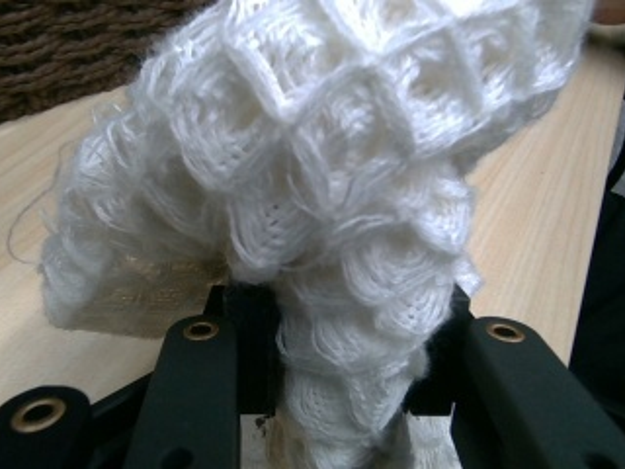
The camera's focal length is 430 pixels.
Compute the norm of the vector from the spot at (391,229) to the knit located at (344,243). Estimated: 7 mm.
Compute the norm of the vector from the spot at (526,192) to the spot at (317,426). Estimated: 197 mm.
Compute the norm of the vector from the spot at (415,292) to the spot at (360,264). Estimated: 10 mm.
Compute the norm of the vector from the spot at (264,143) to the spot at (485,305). Estimated: 153 mm.
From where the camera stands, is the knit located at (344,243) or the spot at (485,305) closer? It's the knit located at (344,243).
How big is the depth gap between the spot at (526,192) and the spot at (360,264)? 163 mm more distance.
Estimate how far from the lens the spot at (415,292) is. The depth is 67 mm.
